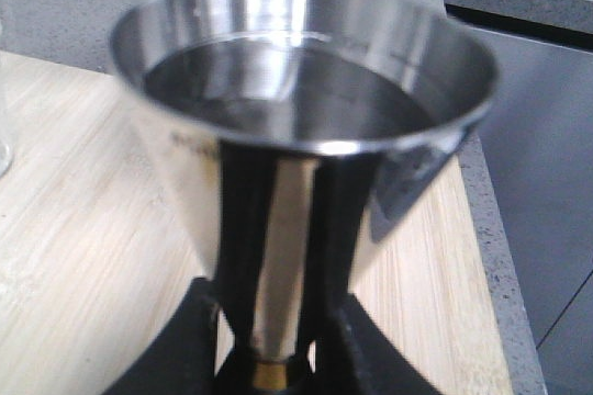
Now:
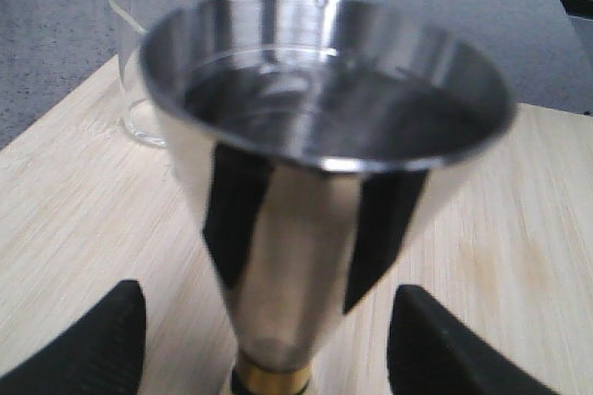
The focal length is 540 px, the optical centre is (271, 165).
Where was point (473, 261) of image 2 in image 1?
hidden
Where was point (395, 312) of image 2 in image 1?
on the gripper
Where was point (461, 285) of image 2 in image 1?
hidden
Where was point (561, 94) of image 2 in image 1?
hidden
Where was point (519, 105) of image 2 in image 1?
hidden
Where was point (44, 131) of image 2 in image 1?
out of view
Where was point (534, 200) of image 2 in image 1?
hidden
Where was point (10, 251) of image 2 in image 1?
out of view
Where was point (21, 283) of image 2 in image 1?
out of view
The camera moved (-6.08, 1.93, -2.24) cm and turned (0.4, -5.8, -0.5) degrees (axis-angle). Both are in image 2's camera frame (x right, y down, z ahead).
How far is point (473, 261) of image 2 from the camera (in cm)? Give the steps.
Match in image 1: hidden, so can't triangulate
Depth ≈ 22.1 cm
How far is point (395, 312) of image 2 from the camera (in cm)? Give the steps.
Match in image 1: it moves with the camera, so can't triangulate
Depth ≈ 11.6 cm
